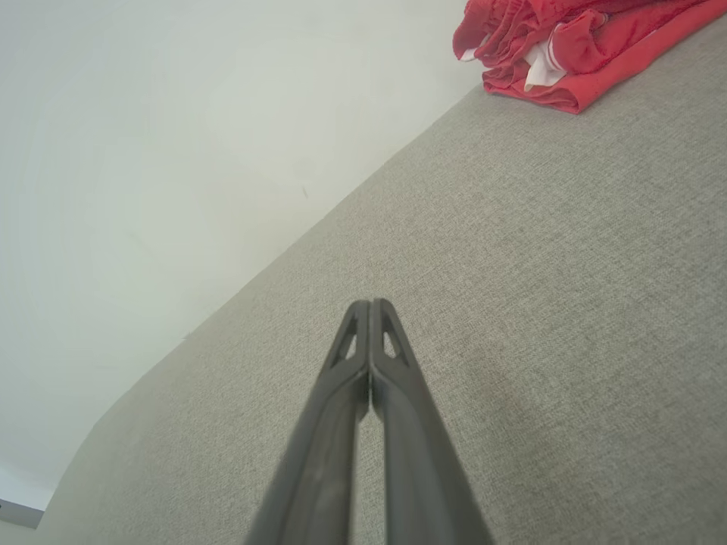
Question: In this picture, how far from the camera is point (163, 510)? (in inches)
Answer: It's about 10.4 inches away.

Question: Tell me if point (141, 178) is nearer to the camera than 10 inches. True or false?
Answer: False.

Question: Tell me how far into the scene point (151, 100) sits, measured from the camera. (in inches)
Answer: Maybe 22.4 inches.

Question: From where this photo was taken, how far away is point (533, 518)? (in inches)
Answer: 4.9 inches, roughly.

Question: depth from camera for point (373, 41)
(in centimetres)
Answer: Looks like 55.1 centimetres.

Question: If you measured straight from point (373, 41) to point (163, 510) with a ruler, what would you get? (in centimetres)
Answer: approx 59.9 centimetres

